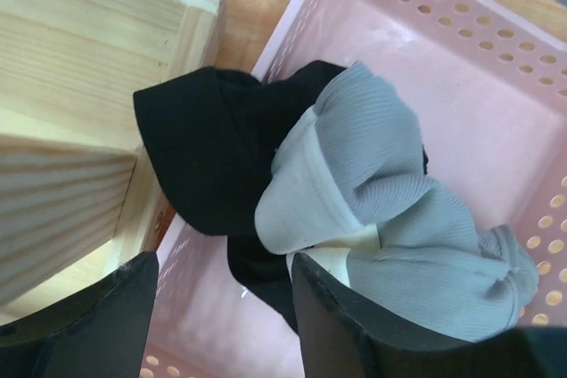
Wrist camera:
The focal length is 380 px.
- the pink basket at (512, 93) depth along approach from the gripper tips: 146 millimeters.
- left or right from the fingertips to the pink basket: Right.
